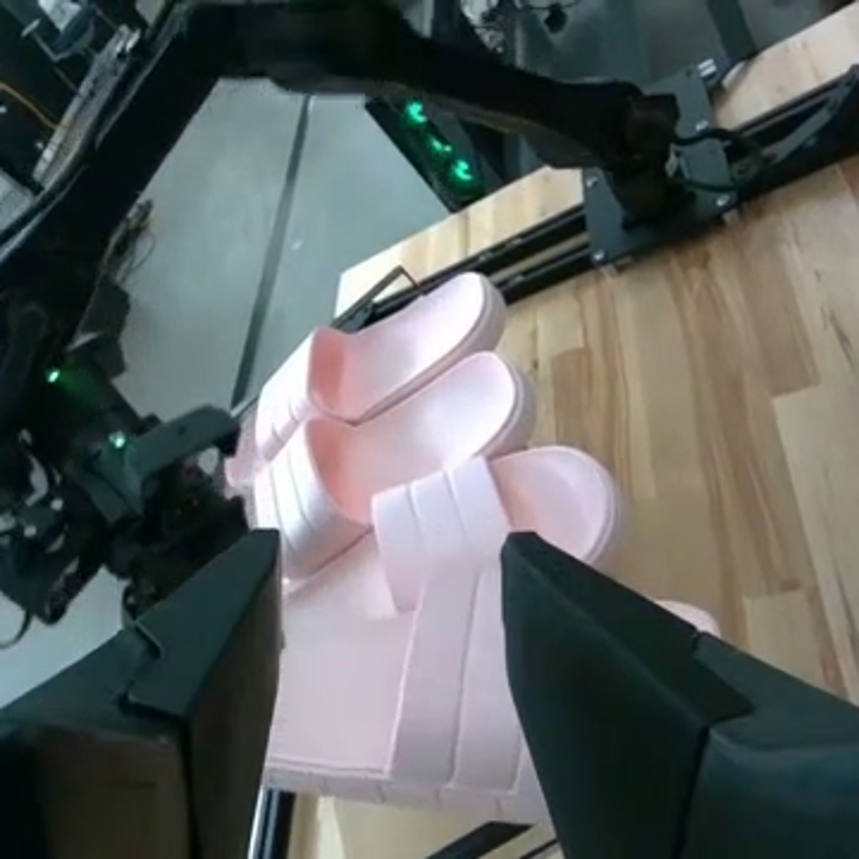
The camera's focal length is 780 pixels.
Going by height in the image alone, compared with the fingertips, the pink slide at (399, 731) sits lower.
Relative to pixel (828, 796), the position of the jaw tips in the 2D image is higher.
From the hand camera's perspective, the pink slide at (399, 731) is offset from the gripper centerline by 17.5 cm down.
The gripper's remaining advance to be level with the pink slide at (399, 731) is 17.0 cm.
